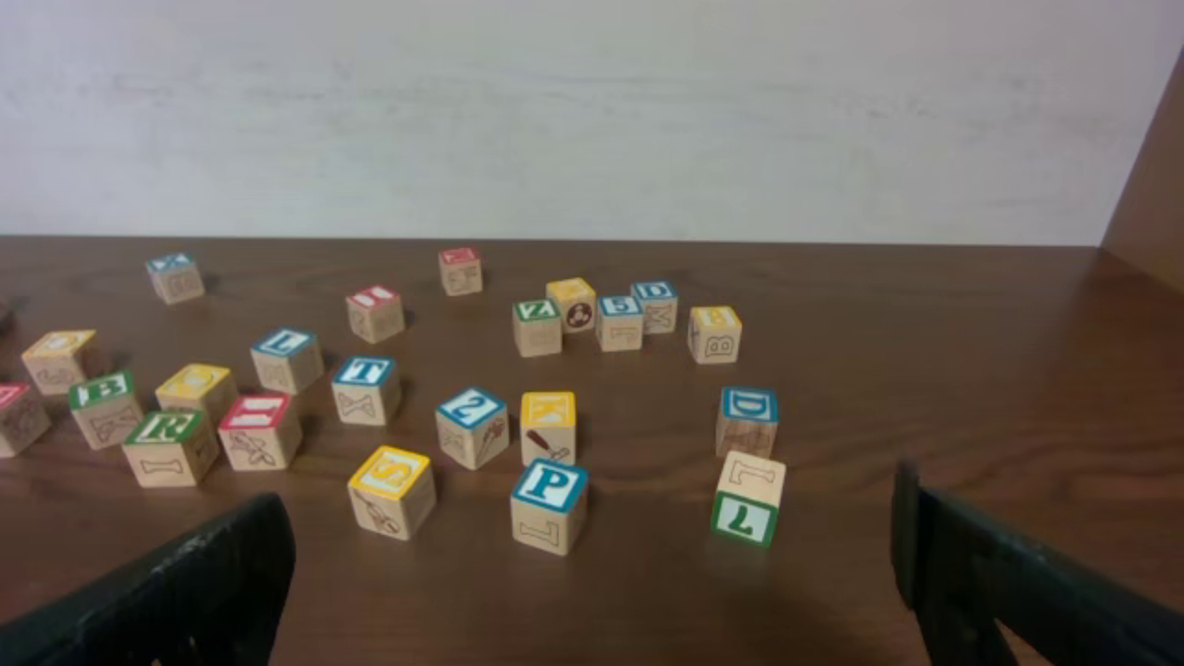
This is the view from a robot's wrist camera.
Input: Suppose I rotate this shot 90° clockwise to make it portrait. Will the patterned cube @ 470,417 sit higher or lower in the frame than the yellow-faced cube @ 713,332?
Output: Higher
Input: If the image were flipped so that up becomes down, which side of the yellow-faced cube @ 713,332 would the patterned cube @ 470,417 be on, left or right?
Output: Left
